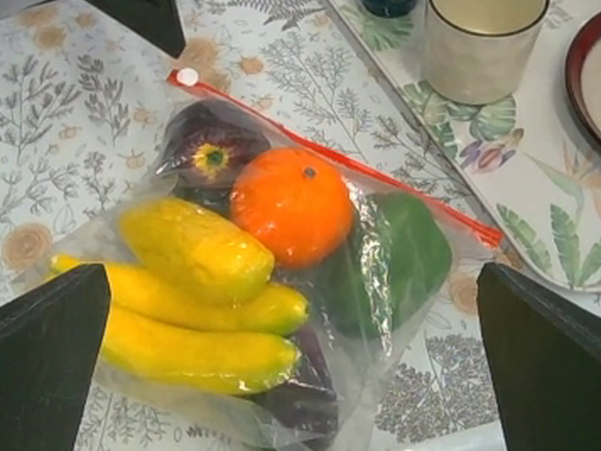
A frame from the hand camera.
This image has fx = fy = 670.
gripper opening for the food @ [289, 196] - 0.072 m
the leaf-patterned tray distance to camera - 0.487 m
